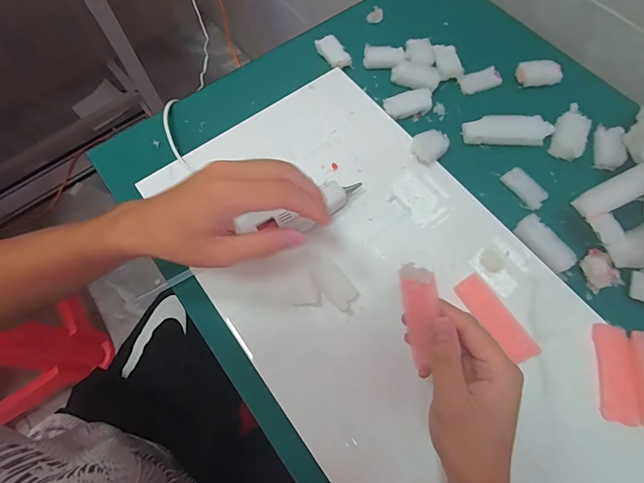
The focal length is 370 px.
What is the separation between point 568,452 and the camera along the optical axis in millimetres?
336

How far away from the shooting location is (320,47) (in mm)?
519

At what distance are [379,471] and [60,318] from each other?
0.998 meters

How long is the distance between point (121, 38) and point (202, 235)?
3.068 ft

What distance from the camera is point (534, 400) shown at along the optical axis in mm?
352

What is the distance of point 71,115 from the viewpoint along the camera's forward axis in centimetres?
152.8

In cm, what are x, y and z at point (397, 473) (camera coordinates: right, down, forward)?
(6.6, 20.3, 32.7)

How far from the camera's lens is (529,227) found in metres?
0.401

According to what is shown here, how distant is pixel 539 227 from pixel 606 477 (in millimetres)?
232

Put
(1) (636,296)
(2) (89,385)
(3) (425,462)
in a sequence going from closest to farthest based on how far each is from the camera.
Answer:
(3) (425,462) < (1) (636,296) < (2) (89,385)

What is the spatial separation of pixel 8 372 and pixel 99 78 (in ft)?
3.784

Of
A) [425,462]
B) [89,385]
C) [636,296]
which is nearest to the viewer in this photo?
[425,462]

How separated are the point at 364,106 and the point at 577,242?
0.292 metres

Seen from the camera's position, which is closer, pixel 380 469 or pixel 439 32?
pixel 380 469

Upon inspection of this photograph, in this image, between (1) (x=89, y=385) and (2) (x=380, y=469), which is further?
(1) (x=89, y=385)

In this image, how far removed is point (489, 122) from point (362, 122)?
0.156 m

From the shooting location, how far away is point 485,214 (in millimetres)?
415

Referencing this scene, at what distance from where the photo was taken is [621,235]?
0.355 m

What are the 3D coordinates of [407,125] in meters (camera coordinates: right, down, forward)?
(0.110, -0.149, 0.480)

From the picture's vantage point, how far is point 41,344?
933 mm

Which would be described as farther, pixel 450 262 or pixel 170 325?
pixel 170 325

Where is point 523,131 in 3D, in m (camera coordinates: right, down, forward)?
(0.246, -0.134, 0.456)

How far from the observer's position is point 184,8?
57.53 inches
